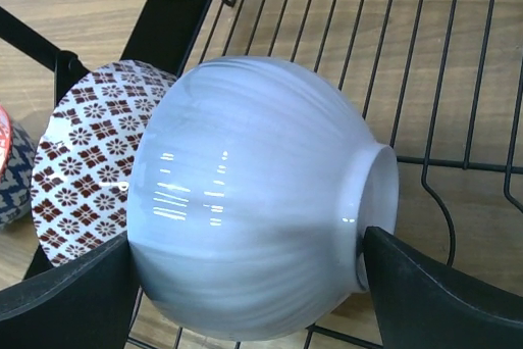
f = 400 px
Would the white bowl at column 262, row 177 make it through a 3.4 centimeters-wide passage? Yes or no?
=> no
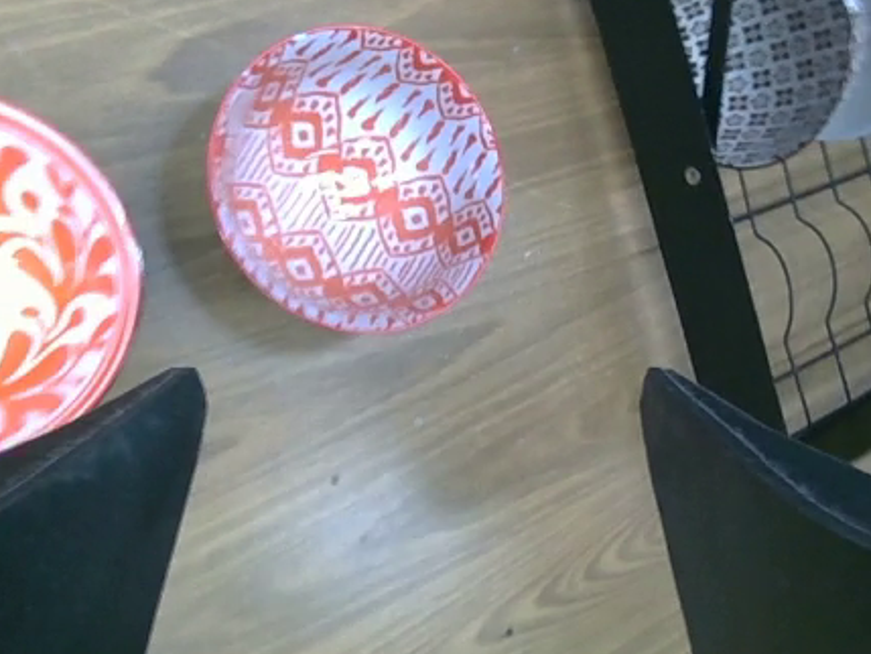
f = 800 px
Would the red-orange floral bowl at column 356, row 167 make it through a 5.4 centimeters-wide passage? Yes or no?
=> no
